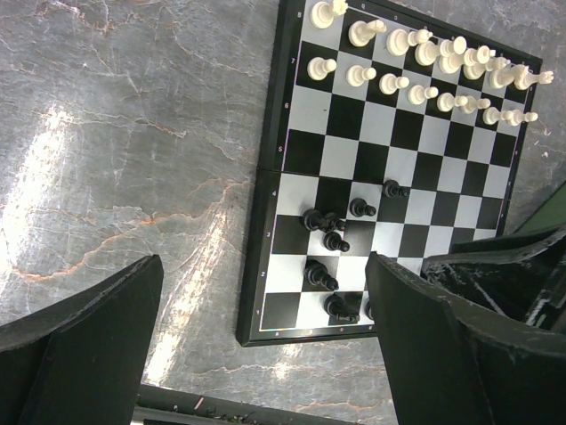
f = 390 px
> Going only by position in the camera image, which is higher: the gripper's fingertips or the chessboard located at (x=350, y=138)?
the chessboard located at (x=350, y=138)
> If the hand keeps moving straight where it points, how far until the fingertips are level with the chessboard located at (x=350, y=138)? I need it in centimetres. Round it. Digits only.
16
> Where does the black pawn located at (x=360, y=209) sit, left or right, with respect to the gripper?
right
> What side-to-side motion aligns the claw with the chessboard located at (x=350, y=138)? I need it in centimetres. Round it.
right by 7
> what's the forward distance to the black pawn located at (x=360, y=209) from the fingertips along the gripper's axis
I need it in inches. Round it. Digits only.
5
